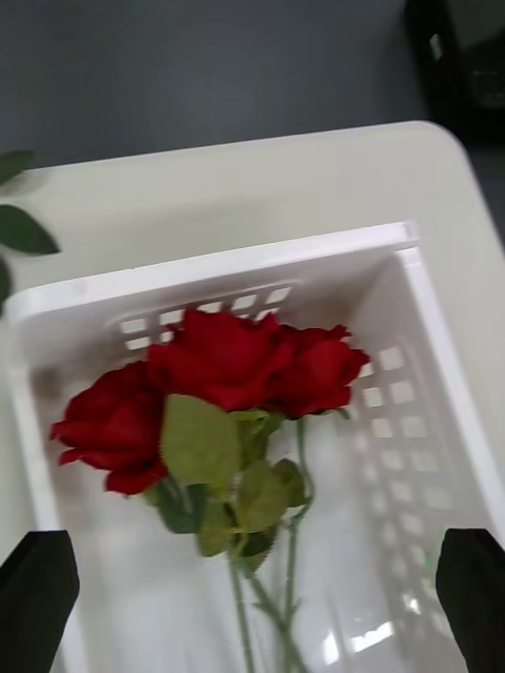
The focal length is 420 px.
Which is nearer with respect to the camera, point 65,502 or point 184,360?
point 184,360

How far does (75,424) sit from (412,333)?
0.711 feet

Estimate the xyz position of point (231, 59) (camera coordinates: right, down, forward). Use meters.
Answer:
(-0.050, -0.924, 1.356)

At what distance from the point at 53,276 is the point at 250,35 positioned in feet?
4.83

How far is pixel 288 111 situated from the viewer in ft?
4.38

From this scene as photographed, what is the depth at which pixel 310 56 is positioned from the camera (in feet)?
4.63

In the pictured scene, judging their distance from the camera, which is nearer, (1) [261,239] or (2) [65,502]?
(2) [65,502]

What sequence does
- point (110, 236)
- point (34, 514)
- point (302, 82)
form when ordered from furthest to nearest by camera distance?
point (302, 82) → point (110, 236) → point (34, 514)

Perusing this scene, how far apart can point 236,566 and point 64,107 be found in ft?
4.39

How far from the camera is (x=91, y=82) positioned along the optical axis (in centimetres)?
123.5

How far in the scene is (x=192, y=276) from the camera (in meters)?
0.23

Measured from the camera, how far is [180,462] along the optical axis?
21.9 centimetres

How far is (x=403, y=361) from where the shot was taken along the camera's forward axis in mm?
286

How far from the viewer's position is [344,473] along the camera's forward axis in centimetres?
33.4

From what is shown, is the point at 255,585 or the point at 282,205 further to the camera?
the point at 282,205

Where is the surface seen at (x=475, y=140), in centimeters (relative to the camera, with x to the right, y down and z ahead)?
(72.3, -62.8, 129.8)

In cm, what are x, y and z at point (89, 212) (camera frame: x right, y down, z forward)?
(-13.1, -10.4, 34.3)

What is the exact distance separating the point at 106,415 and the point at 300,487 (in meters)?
0.13

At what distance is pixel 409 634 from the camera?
31.2 cm

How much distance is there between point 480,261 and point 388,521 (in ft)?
0.88

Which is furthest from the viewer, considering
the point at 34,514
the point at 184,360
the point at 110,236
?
the point at 110,236

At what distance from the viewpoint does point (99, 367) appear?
306 millimetres

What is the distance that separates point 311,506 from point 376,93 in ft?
5.01
